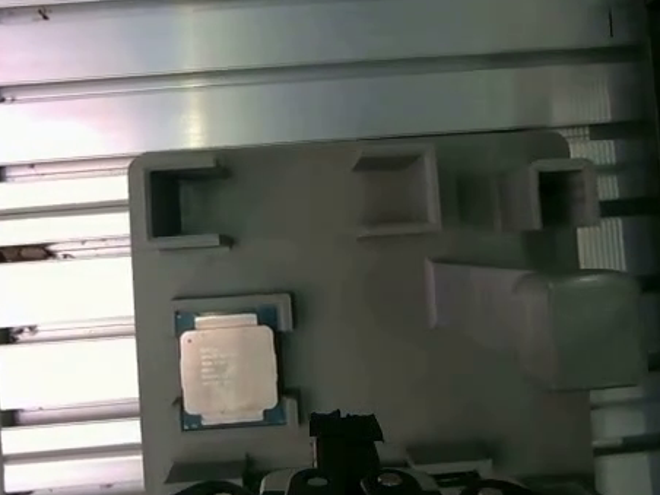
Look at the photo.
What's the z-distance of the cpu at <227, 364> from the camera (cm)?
Approx. 26.3 centimeters.
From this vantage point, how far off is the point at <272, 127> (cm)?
Approx. 28.2 centimeters.
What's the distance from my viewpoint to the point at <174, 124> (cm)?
Approx. 27.9 centimeters.
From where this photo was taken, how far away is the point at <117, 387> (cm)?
Approx. 28.0 centimeters.
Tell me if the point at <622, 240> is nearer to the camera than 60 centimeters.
Yes.
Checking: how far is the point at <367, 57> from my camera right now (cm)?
Approx. 28.6 centimeters.
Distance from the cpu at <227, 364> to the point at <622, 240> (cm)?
Approx. 20.6 centimeters.
